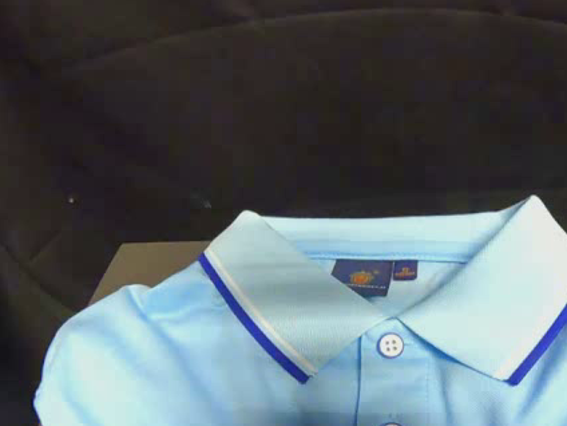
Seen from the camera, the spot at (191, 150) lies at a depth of 71.4 cm.
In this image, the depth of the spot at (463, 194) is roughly 73.5 cm.
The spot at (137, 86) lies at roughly 62.6 cm from the camera.
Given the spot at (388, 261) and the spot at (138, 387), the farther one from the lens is the spot at (388, 261).
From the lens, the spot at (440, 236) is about 20.4 cm away.
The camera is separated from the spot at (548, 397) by 11.3 cm.
